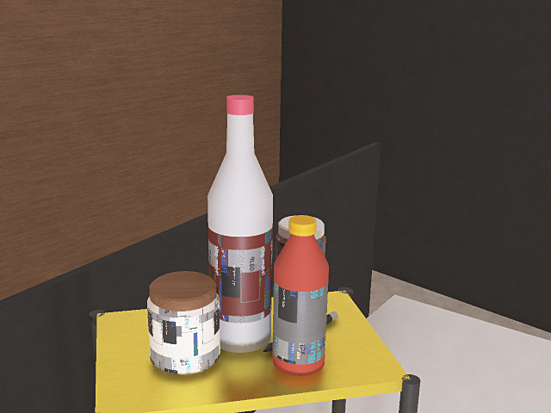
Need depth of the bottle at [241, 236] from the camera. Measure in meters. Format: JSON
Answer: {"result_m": 0.766}
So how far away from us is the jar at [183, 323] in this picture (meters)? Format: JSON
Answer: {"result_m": 0.740}
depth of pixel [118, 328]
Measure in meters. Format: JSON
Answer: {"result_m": 0.866}
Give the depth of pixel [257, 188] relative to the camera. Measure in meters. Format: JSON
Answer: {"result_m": 0.763}
